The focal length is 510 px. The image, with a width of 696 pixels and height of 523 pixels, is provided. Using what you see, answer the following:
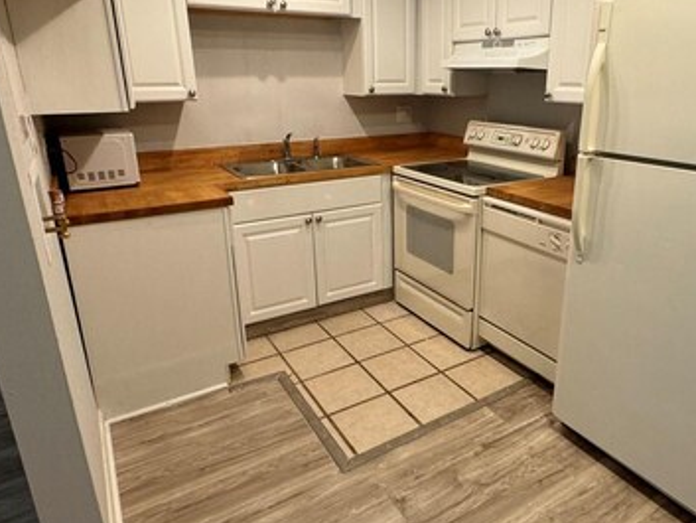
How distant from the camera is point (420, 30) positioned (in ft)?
10.1

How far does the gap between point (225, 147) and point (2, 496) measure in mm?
1920

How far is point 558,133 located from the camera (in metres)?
2.40

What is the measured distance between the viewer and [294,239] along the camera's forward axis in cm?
277

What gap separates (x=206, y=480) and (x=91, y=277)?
87 centimetres

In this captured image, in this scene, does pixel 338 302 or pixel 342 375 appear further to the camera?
pixel 338 302

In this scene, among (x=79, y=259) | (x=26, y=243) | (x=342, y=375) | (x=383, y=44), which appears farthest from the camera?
(x=383, y=44)

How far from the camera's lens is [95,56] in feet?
6.96

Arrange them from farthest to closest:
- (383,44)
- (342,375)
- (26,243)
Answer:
(383,44)
(342,375)
(26,243)

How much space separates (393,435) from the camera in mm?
2085

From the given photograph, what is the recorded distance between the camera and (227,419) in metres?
2.28

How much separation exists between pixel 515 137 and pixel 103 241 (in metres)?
1.99

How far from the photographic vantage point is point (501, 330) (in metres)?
2.42

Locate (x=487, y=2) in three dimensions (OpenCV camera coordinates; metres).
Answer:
(0.75, -1.36, 2.52)

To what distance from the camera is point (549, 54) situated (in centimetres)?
224

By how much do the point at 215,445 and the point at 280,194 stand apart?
119 centimetres

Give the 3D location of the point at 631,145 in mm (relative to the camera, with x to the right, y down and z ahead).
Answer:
(885, -361, 1450)

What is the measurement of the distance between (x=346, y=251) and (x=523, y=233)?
110 cm

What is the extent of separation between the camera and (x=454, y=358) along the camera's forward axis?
2584 mm

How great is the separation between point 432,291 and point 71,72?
6.32 ft

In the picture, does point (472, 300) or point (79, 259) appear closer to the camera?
point (79, 259)

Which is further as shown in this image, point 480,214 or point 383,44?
point 383,44

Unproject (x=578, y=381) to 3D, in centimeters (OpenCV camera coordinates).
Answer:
(88, 45, 184)
